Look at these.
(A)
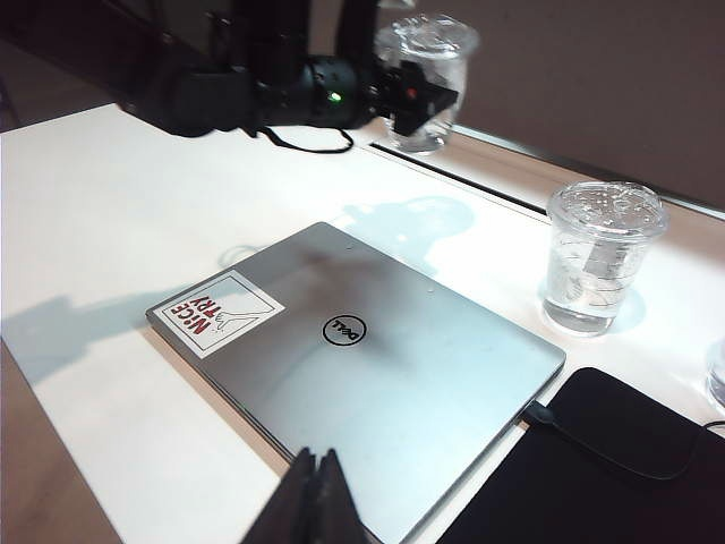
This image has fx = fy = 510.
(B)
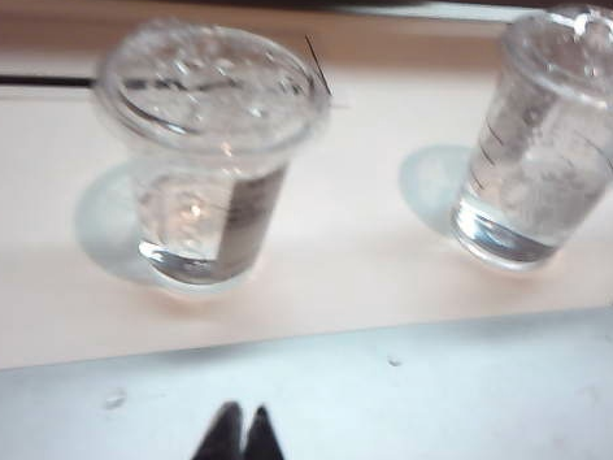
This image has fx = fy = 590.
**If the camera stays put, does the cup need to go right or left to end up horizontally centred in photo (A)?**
left

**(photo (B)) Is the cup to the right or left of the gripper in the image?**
left

